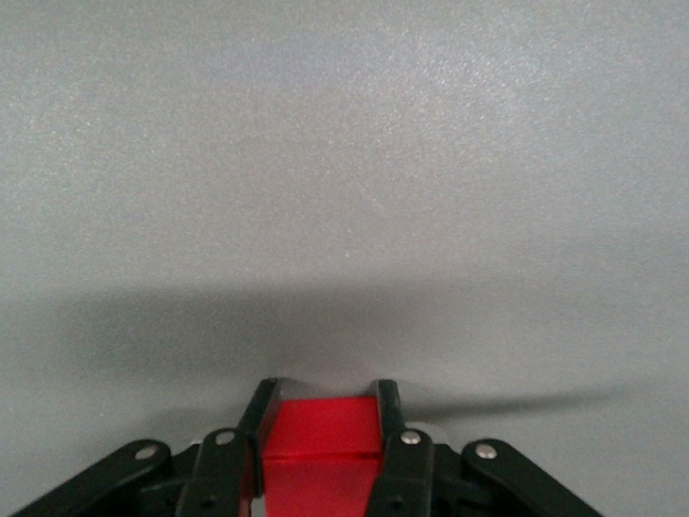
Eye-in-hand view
### Can you estimate how far the red cube @ x=319, y=445 is from the spot at x=2, y=364?
4.7 inches

### Is the spot at x=2, y=364 or is the red cube @ x=319, y=445 the farther one from the camera?
The spot at x=2, y=364

### which one closer to camera, the spot at x=320, y=105 or the spot at x=348, y=479?
The spot at x=348, y=479

### Checking: how far is the spot at x=210, y=69 from the spot at x=427, y=17?
2.9 inches

